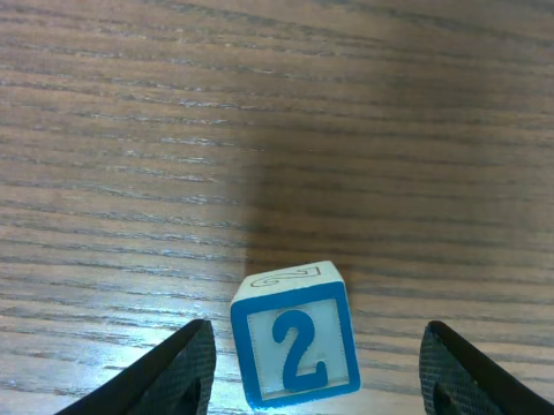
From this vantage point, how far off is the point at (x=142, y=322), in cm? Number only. 12.5
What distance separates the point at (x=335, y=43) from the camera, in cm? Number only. 12.1
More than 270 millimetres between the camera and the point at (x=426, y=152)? no
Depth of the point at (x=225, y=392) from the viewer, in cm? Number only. 12.5
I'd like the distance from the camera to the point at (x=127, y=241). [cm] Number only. 12.5
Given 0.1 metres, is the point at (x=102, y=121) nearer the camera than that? no
